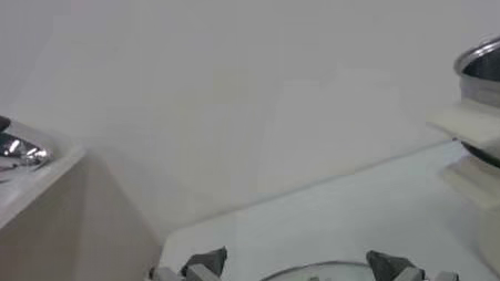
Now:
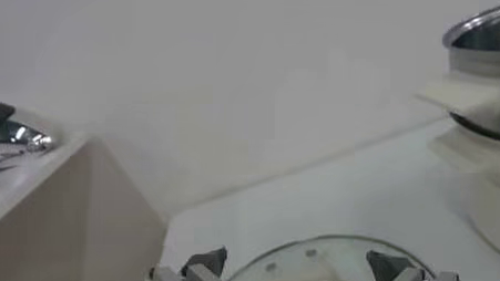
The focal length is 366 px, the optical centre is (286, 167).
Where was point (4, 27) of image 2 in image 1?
[5, 38]
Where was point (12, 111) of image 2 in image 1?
[8, 123]
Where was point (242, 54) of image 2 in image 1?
[245, 72]
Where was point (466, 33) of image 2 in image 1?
[477, 60]
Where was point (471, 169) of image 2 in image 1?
[485, 203]
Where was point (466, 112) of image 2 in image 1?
[483, 145]
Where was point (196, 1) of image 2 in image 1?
[201, 18]
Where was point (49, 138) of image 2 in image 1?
[44, 152]
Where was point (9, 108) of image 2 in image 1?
[4, 120]
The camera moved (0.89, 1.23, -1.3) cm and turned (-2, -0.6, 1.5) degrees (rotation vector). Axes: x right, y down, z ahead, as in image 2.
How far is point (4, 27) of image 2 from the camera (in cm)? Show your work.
Same point in image 1: (5, 38)
Lens distortion: small
Without the rotation = (5, 38) rotated by (2, 0.6, -1.5) degrees = (4, 32)
Shift in y = 32 - 27 = 5 px, too small to triangulate
Depth ≈ 55.6 cm
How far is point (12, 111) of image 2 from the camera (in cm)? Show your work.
Same point in image 1: (8, 123)
Lens distortion: small
Without the rotation = (8, 123) rotated by (2, 0.6, -1.5) degrees = (12, 118)
Shift in y = 118 - 111 = 7 px, too small to triangulate
Depth ≈ 56.7 cm
